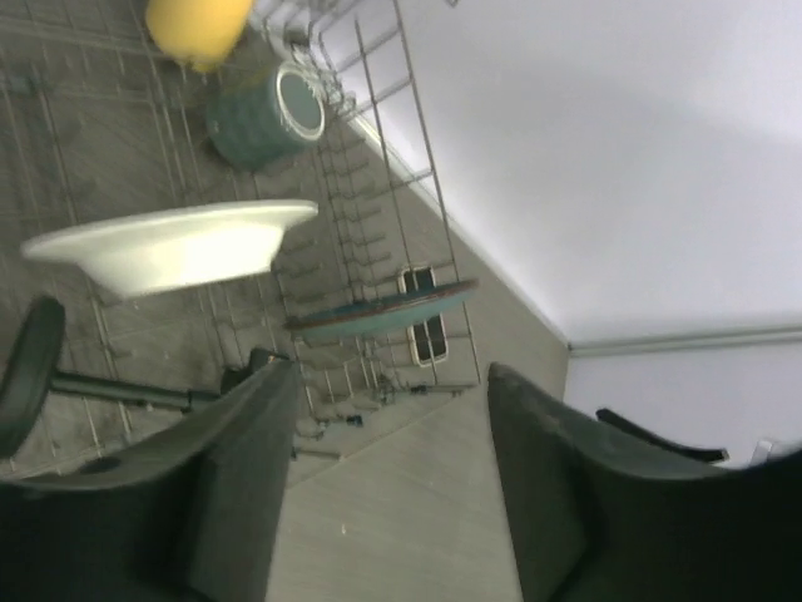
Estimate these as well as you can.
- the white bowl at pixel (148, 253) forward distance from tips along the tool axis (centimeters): 14.4
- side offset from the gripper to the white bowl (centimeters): left 15.8
